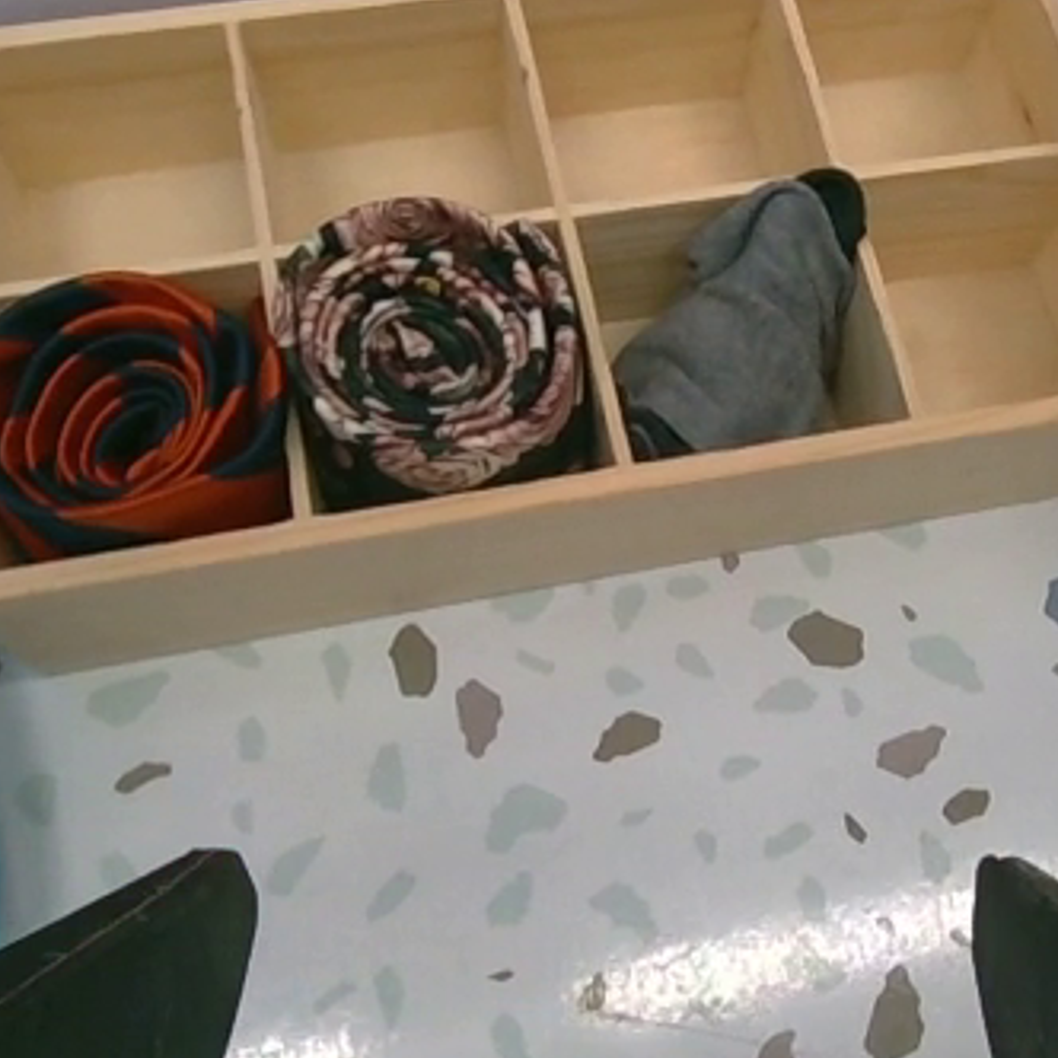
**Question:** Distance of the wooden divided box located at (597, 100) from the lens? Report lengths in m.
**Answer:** 0.378

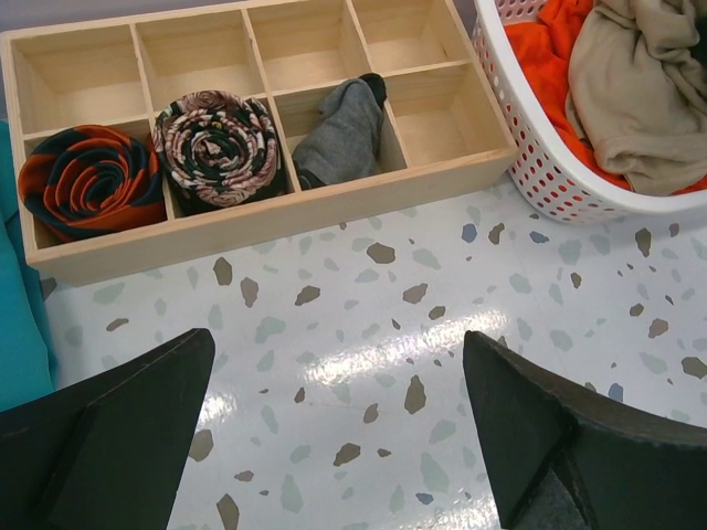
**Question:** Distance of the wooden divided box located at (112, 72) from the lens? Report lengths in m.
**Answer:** 0.311

